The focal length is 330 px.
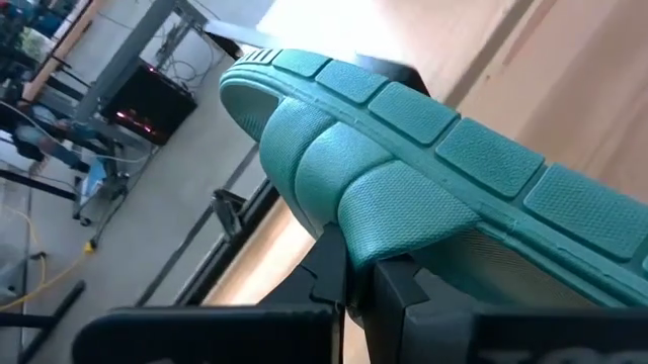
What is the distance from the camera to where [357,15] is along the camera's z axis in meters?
0.455

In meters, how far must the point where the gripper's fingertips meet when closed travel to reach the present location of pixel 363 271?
0.027

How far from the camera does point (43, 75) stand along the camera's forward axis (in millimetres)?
2324

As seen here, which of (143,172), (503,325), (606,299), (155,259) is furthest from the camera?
(143,172)

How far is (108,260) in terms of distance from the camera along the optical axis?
2.357 m

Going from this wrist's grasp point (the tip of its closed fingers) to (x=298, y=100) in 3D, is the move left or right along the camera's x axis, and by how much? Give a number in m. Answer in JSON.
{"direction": "left", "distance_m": 0.020}

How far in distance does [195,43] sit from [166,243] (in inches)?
65.37

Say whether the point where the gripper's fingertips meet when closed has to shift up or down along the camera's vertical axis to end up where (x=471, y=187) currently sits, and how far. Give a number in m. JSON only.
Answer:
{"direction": "up", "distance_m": 0.018}

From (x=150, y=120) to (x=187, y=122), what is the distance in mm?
317

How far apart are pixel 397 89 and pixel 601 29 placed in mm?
279

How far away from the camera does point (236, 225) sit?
386 millimetres

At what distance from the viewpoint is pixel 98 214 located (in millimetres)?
2704

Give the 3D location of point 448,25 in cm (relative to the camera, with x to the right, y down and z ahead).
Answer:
(13.5, -17.7, 36.1)

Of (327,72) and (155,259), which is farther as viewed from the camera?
(155,259)

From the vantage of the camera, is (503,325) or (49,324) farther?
(49,324)

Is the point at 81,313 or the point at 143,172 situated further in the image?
the point at 143,172

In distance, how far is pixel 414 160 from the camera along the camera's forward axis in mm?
96

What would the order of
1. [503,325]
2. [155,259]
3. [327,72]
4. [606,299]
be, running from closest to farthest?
[503,325] → [606,299] → [327,72] → [155,259]

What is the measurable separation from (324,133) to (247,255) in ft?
1.019

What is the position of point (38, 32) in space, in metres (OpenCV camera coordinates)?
(-2.055, -1.089, 2.324)

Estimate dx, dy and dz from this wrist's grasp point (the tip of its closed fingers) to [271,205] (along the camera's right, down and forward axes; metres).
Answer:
(-0.075, 0.006, 0.285)

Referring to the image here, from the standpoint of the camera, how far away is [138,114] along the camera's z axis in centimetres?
251.7

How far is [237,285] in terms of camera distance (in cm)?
37.8

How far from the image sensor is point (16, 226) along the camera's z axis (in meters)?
3.129

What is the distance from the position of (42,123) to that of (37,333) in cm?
158.4

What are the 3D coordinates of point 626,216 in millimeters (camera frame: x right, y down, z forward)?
(75, 8, 81)

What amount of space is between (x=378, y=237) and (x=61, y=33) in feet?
10.169
